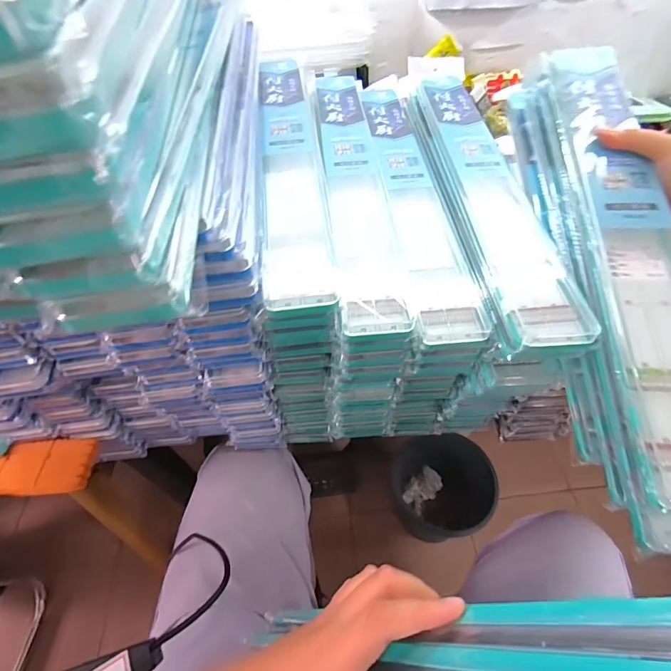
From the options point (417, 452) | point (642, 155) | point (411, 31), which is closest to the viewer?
point (642, 155)

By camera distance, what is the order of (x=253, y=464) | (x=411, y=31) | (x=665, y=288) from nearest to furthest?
1. (x=665, y=288)
2. (x=253, y=464)
3. (x=411, y=31)

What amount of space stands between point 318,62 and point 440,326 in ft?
2.094

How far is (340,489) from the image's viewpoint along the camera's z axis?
43.36 inches

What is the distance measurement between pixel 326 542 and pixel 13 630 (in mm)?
941

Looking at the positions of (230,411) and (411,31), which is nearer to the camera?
(230,411)

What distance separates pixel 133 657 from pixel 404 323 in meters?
0.293

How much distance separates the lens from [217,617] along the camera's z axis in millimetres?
412

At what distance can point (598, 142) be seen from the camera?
348 mm

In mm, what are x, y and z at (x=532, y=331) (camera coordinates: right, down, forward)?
(151, -3, 305)

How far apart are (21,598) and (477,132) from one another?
1.641 meters

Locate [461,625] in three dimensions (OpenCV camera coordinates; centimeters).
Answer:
(6.6, 15.1, 20.7)

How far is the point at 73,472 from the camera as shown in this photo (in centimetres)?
42.4

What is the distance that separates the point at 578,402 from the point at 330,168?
12.58 inches

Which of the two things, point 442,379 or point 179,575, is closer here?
point 442,379

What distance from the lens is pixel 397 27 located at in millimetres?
705

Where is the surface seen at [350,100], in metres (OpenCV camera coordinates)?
(0.019, -0.304, 0.514)

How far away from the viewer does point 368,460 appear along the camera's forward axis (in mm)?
1111

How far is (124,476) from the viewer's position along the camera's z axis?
0.847 meters

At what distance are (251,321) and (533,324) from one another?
21.7 centimetres

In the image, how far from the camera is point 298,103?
477 millimetres

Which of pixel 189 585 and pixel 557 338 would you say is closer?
pixel 557 338

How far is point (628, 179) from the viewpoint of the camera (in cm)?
32.6
